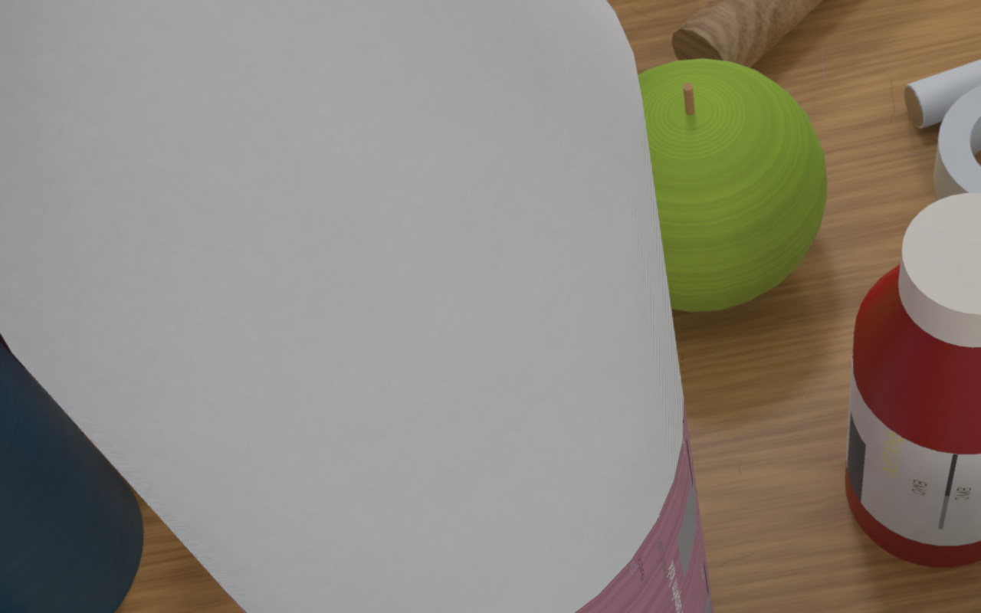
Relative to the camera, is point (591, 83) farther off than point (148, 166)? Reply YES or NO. YES
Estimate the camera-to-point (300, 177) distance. Around 14.7 cm
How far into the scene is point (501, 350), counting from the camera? Around 16.3 cm
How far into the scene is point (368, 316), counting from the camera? Around 15.6 cm
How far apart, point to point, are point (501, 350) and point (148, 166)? Around 4.4 cm
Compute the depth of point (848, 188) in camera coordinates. Around 44.7 cm
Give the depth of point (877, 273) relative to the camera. Around 42.9 cm
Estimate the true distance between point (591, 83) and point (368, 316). Around 3.9 cm
